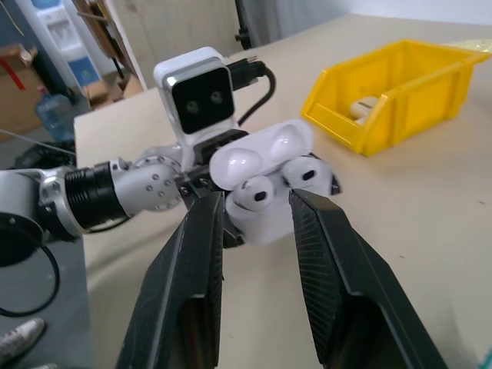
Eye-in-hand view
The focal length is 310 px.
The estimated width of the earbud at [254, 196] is 2 centimeters.
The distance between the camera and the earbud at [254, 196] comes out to 15 centimeters.
